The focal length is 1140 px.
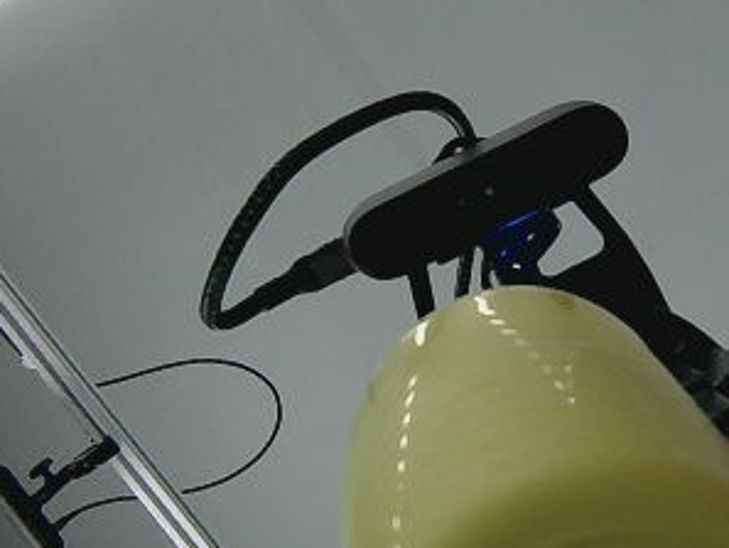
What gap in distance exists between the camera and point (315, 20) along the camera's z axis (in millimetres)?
2390

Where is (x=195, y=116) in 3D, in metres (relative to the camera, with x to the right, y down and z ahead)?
(-0.351, -0.329, 2.435)

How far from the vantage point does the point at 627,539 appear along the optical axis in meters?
0.120

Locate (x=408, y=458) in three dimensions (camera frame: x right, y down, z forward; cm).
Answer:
(0.6, 2.4, 15.2)

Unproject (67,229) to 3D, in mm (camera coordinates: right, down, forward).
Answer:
(-619, -95, 2492)

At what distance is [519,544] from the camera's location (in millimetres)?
121

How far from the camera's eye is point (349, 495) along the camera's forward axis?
6.88 inches

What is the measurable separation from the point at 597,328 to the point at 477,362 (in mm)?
24

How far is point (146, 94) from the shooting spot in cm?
242.8

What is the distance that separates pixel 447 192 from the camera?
32.0 centimetres

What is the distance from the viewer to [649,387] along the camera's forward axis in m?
0.154

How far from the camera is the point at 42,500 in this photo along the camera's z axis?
1.327 metres

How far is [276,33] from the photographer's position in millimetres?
2398
